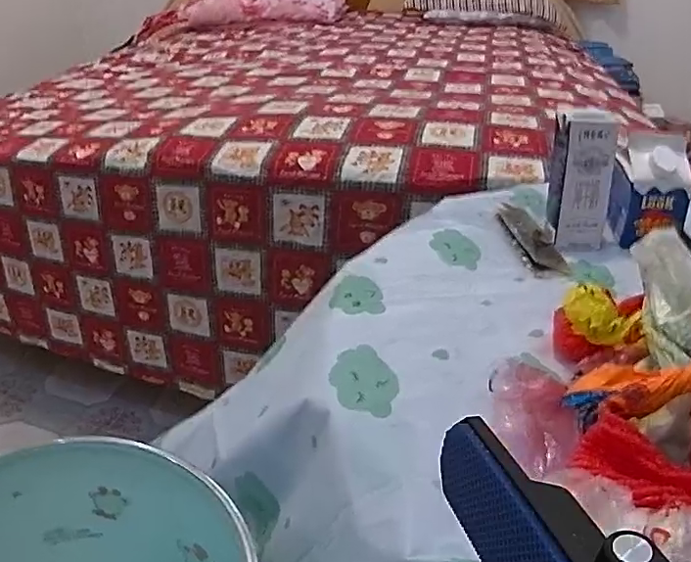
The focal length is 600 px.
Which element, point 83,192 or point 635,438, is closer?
point 635,438

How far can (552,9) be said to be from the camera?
6.750 feet

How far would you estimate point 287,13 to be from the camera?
217.2 centimetres

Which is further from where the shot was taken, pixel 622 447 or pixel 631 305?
pixel 631 305

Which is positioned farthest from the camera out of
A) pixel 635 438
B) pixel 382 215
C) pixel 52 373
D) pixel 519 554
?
pixel 52 373

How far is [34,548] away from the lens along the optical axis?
14.17 inches

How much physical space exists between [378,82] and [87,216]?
0.67m

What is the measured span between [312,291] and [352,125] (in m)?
0.26

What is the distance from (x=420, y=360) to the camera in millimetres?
414

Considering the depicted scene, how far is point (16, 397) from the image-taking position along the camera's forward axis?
123.0 centimetres

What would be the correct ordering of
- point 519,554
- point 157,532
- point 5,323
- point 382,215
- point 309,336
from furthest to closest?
1. point 5,323
2. point 382,215
3. point 309,336
4. point 157,532
5. point 519,554

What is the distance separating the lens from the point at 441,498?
30.4 centimetres

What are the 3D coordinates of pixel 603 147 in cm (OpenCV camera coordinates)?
(24.7, -11.8, 52.0)

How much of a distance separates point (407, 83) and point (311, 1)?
1201 millimetres

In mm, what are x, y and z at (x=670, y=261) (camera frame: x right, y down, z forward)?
(208, -9, 342)

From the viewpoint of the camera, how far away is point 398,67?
4.612 feet

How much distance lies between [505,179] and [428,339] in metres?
0.38

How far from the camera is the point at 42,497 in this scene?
35.4 centimetres

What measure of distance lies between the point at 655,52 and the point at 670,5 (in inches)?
9.27

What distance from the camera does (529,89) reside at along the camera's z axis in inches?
46.13

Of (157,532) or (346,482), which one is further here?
(157,532)

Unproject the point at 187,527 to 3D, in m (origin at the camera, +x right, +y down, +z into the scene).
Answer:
(-0.095, 0.160, 0.356)

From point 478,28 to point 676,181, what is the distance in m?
1.72
